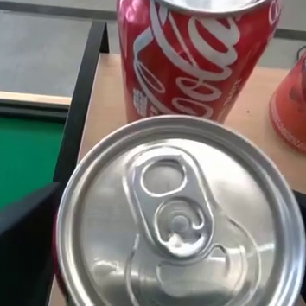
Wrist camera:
In this image, the depth of the silver-topped can at (175, 214) is roughly 75 mm.
